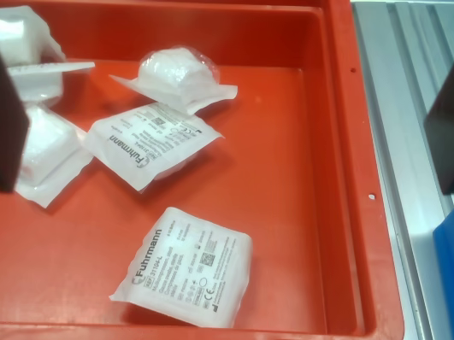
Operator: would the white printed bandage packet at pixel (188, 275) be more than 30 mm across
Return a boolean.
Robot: true
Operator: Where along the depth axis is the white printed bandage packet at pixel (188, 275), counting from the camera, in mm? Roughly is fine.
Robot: 329 mm
